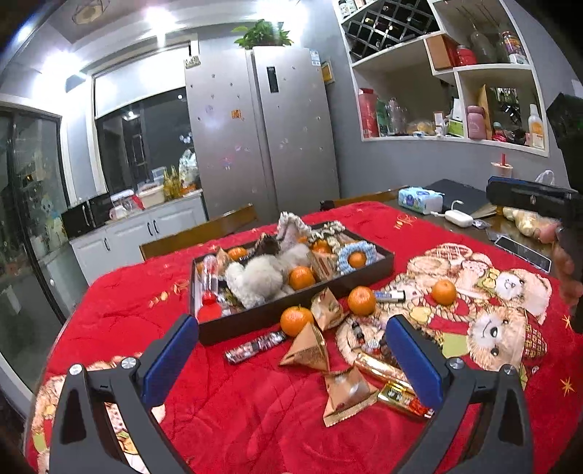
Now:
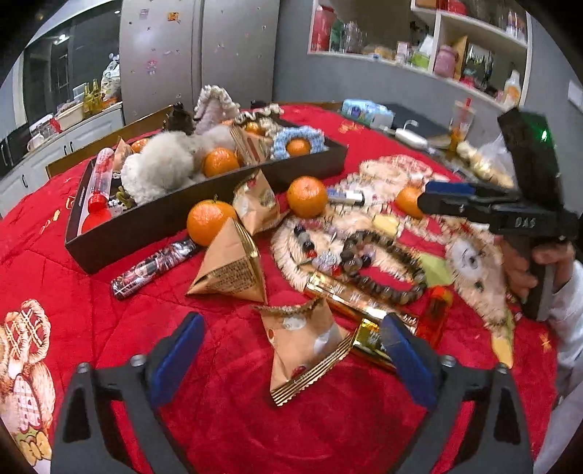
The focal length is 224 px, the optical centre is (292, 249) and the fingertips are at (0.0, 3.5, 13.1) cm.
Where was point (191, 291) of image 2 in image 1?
[282, 363]
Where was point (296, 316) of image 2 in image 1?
[341, 375]
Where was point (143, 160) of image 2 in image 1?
[247, 277]
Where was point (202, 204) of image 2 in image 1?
[291, 310]
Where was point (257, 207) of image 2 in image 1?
[326, 312]
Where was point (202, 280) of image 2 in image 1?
[290, 357]
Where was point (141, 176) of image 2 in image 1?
[245, 286]
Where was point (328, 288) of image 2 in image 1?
[369, 363]
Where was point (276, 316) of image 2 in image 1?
[332, 377]
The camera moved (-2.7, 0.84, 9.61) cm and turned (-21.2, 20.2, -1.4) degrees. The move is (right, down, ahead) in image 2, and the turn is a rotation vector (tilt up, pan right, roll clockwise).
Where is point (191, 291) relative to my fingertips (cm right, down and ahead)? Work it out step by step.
Match in image 1: (282, 363)
Lens distortion: too large to triangulate
Estimated depth ≈ 13.2 cm
Right of the camera ≈ -6.5 cm
Down from the camera ≈ 2.7 cm
Offset = (right, down, depth) - fingertips = (-6.5, 2.7, 13.2) - (0.0, 3.5, 13.1) = (-6.5, -0.8, 0.1) cm
Between the fingers? no
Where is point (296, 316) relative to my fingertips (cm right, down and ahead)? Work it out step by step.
Match in image 1: (341, 375)
Lens distortion: too large to triangulate
Estimated depth ≈ 10.2 cm
Right of the camera = (x - centre x) * depth / focal length = (296 - 292) * 10.2 / 224 = 0.2 cm
Down from the camera = (y - centre y) * depth / focal length = (316 - 249) * 10.2 / 224 = 3.1 cm
Offset = (right, down, depth) - fingertips = (0.2, 3.1, 10.2) - (0.0, 3.5, 13.1) = (0.2, -0.4, -2.9) cm
Between the fingers? maybe
